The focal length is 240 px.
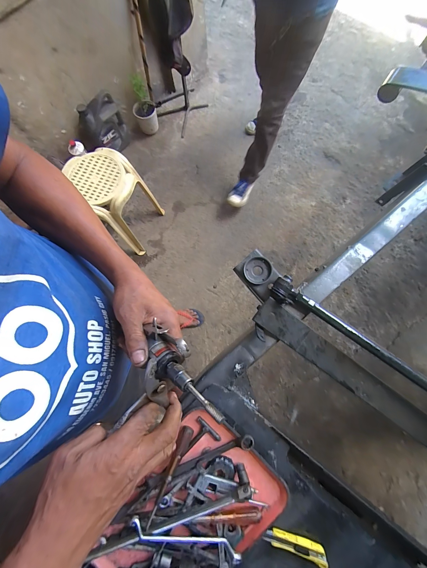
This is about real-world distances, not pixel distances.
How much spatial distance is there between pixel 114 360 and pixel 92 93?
151.5cm

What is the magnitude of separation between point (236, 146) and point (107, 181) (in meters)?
0.871

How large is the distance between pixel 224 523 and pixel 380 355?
1.654 feet

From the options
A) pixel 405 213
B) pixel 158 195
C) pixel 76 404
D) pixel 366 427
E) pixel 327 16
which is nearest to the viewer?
pixel 76 404

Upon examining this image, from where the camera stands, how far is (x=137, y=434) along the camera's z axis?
0.251 m

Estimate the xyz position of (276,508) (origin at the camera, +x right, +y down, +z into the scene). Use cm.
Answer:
(14.1, 50.4, 52.7)

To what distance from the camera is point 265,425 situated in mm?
543

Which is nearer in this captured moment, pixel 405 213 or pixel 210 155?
pixel 405 213

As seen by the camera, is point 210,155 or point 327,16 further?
point 210,155

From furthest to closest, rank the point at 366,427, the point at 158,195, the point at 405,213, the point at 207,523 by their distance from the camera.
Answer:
the point at 158,195, the point at 366,427, the point at 405,213, the point at 207,523

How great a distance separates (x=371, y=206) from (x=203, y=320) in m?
1.160

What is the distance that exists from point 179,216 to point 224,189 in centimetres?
31.4

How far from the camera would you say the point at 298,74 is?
90.0 cm

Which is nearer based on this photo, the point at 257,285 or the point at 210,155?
the point at 257,285

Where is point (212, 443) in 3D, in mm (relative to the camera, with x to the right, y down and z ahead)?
(-2, 371, 545)

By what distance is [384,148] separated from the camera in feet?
4.701

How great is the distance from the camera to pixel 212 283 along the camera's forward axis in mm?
1299

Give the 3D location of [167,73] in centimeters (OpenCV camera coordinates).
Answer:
(-26.3, -119.8, 133.7)

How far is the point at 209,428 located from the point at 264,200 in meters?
1.239

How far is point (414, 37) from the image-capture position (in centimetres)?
156.9

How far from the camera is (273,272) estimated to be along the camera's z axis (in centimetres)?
59.9

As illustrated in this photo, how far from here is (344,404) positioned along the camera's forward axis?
1.136 meters

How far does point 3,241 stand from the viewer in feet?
0.656
